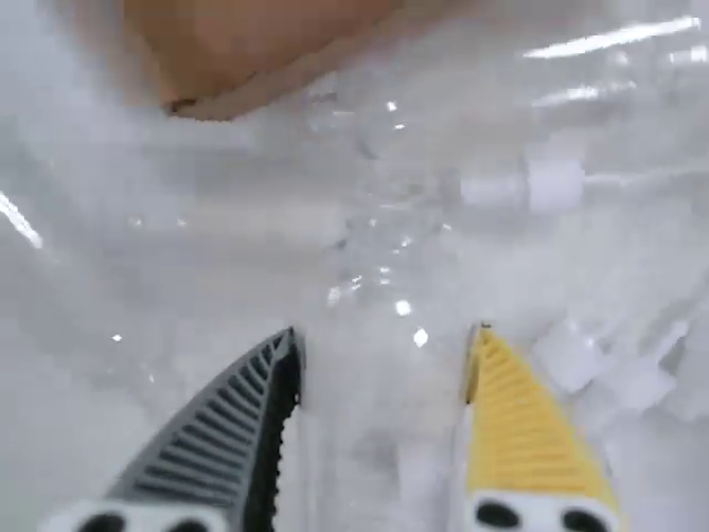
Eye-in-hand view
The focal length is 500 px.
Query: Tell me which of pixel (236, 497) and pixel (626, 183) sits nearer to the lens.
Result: pixel (236, 497)
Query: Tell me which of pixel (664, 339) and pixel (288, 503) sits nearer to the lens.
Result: pixel (664, 339)
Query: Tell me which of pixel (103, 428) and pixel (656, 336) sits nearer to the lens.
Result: pixel (656, 336)
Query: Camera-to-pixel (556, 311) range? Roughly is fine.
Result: 19 centimetres
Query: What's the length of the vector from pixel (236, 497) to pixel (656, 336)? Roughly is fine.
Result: 16 centimetres
